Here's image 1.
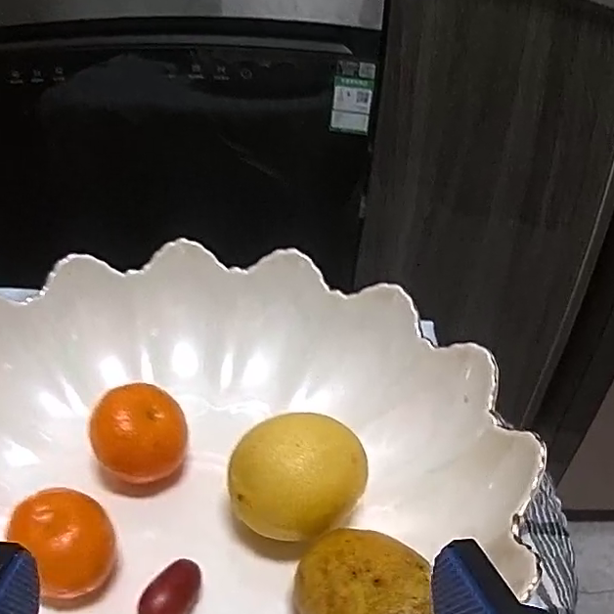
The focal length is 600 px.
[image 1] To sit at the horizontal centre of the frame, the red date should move right.
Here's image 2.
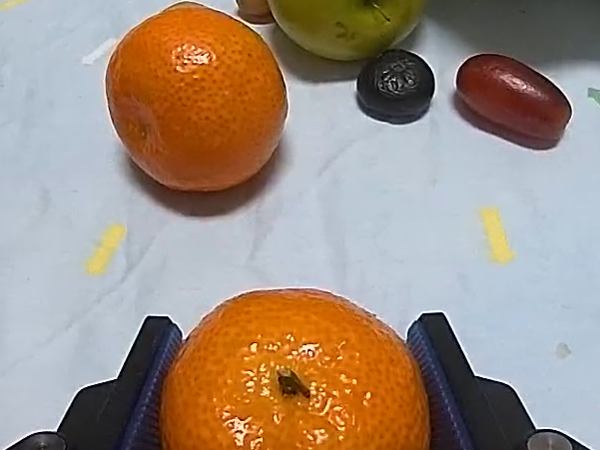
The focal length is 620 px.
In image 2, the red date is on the right.
